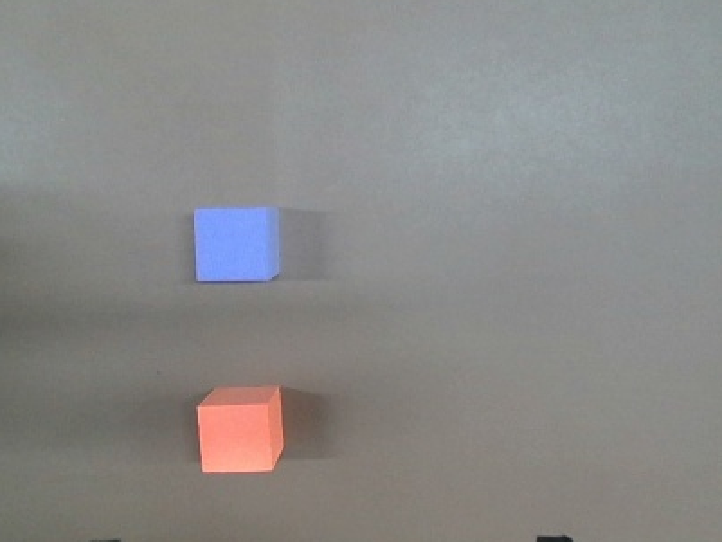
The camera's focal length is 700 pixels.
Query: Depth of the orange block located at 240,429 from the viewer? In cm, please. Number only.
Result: 59.4
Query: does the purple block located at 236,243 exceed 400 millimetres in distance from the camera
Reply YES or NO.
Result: YES
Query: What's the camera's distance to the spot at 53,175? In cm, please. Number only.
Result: 64.0
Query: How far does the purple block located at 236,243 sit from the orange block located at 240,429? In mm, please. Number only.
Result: 159
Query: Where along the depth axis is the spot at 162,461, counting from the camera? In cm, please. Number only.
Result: 66.5
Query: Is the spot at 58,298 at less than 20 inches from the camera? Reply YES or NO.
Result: NO
